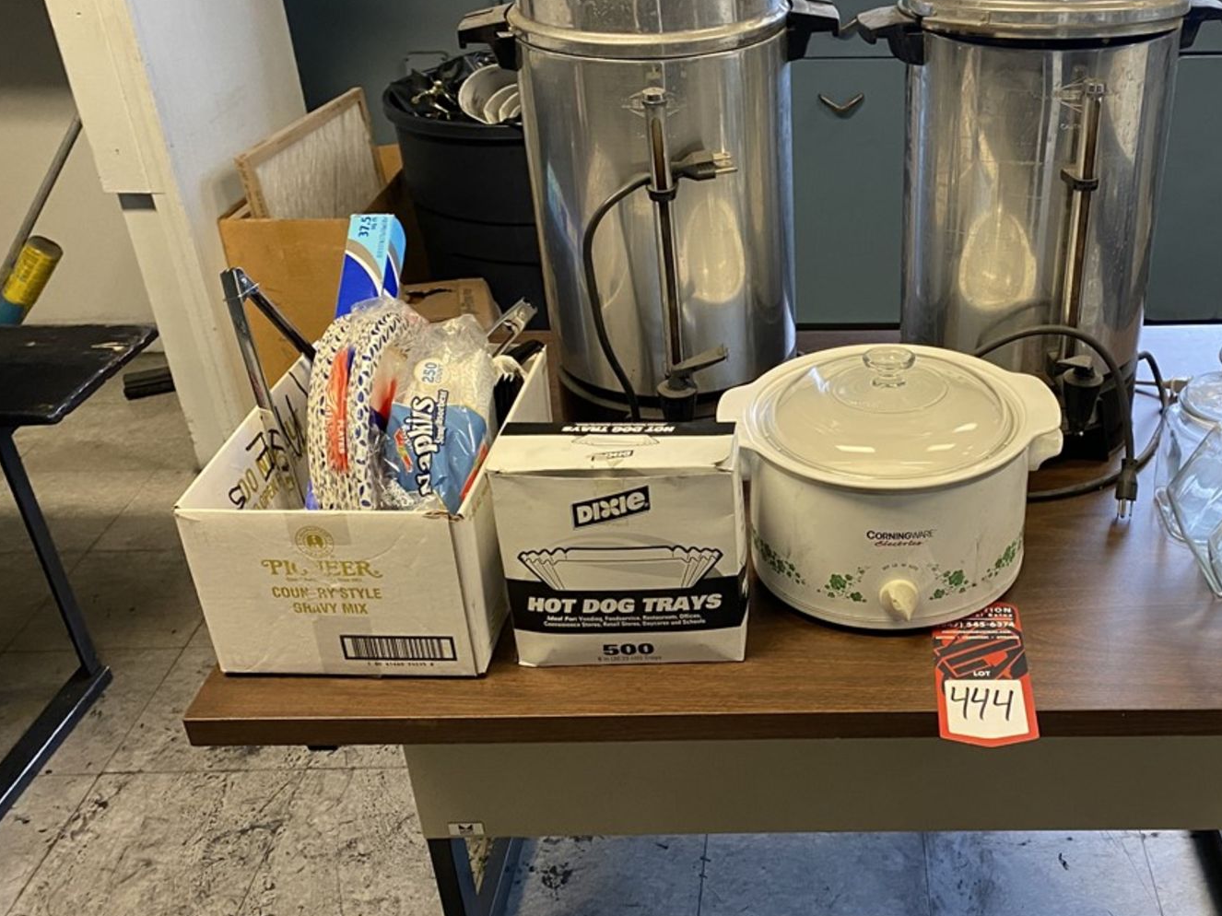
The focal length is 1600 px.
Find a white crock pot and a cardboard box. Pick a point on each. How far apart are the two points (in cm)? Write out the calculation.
White crock pot: pixel (891, 479), depth ≈ 145.1 cm
Cardboard box: pixel (339, 561), depth ≈ 144.8 cm
Difference in the image plane ≈ 50.4 cm
Depth difference = 145.1 - 144.8 = 0.3 cm
Straight-line distance = √(difference in the image plane² + depth difference²) = √(50.4² + 0.3²) = 50.4 cm
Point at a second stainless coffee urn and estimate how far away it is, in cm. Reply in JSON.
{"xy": [1039, 110], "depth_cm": 164.8}
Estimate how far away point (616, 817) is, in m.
1.874
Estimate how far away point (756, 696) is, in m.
1.493
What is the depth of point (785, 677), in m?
1.514
